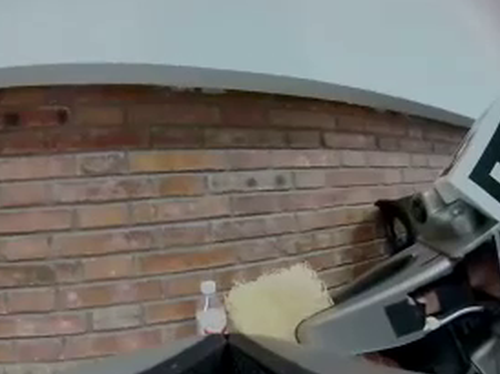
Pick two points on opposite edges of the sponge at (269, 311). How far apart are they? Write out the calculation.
True size ~ 7.1 cm
Endpoints: (228, 326), (328, 290)
Size in the image = sqrt((328 - 228)**2 + (326 - 290)**2) = 106 px
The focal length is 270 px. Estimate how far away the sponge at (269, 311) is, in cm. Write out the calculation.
Distance = focal length * true size / size in the image = 270 * 7.1 / 106 = 18.1 cm
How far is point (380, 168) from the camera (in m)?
0.86
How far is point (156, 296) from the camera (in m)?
0.60
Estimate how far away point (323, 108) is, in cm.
79.2
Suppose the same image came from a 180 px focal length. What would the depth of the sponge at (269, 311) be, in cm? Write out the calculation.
Distance = focal length * true size / size in the image = 180 * 7.1 / 106 = 12.1 cm
